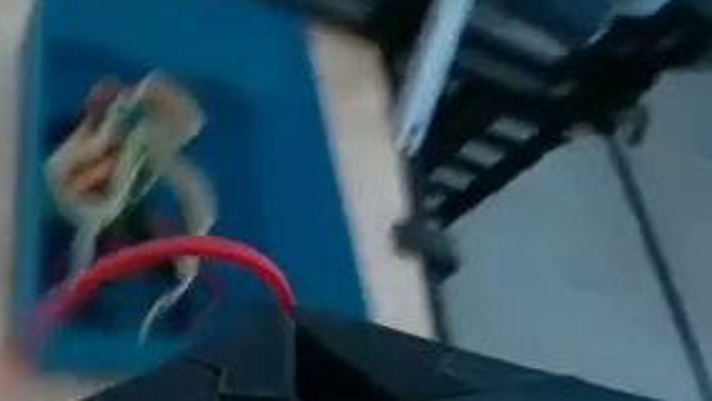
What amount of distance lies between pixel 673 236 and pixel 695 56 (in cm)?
198.6

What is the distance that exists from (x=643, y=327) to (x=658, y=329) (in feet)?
0.192

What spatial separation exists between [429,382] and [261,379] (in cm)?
1.4

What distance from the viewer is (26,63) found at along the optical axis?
455 millimetres

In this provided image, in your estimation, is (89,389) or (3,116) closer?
(89,389)

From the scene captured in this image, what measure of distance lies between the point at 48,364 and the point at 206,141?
0.686 feet

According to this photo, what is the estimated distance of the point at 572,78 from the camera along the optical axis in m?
0.833

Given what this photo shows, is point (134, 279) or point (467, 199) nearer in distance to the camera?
point (134, 279)

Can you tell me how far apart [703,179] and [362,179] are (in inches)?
103.36

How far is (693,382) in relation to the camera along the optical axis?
2263 millimetres

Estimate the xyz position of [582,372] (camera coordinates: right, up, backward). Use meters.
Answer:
(0.510, -0.399, -2.012)

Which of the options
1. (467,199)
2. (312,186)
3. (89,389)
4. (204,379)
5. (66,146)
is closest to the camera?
(204,379)

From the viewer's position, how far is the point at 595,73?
81.2cm

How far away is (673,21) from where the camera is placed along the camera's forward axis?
74.9 centimetres

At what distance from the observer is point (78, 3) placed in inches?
19.21

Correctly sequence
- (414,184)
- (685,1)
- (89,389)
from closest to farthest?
(89,389), (414,184), (685,1)

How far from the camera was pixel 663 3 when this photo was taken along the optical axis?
762 mm

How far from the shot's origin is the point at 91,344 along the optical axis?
351 millimetres

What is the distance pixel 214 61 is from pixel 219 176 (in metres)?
0.087

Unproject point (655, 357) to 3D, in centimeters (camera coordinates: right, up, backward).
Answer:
(73.7, -39.6, -222.2)

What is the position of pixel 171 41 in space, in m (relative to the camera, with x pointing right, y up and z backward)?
(-0.124, 0.107, -0.532)

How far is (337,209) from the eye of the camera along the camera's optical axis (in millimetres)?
479

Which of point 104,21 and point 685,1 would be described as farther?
point 685,1
